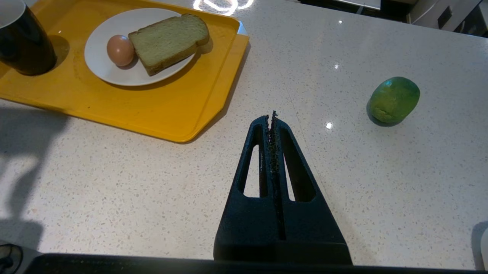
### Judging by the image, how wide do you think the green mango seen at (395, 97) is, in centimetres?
The green mango seen at (395, 97): about 7.7 centimetres.

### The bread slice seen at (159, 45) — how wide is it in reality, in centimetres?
That'd be about 13.6 centimetres.

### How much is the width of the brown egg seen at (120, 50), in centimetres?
It's about 4.6 centimetres across.

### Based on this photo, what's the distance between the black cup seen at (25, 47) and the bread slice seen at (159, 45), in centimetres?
Somewhere around 20.5 centimetres.

